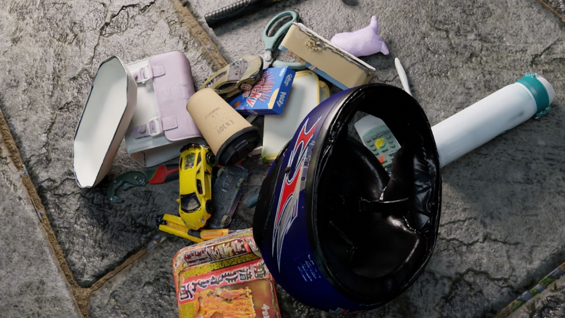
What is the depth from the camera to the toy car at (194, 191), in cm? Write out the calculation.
Opposite edges: (197, 143), (195, 229)
Real size across the line of sight ≈ 15.3 cm
Size in pixels = sqrt((197 - 195)^2 + (229 - 143)^2) = 86 px
Focal length ≈ 510 px
Depth = focal length * real size / size in pixels = 510 * 15.3 / 86 = 90.7 cm
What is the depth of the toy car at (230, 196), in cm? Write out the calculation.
Opposite edges: (234, 165), (219, 228)
Real size across the line of sight ≈ 11.7 cm
Size in pixels = sqrt((234 - 219)^2 + (228 - 165)^2) = 65 px
Depth = focal length * real size / size in pixels = 510 * 11.7 / 65 = 91.8 cm
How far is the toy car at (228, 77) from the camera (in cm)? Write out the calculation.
Opposite edges: (203, 88), (256, 55)
Real size across the line of sight ≈ 11.8 cm
Size in pixels = sqrt((256 - 203)^2 + (88 - 55)^2) = 62 px
Depth = focal length * real size / size in pixels = 510 * 11.8 / 62 = 97.1 cm
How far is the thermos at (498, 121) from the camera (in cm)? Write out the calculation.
Opposite edges: (437, 148), (551, 84)
Real size across the line of sight ≈ 21.3 cm
Size in pixels = sqrt((551 - 437)^2 + (148 - 84)^2) = 131 px
Depth = focal length * real size / size in pixels = 510 * 21.3 / 131 = 82.9 cm
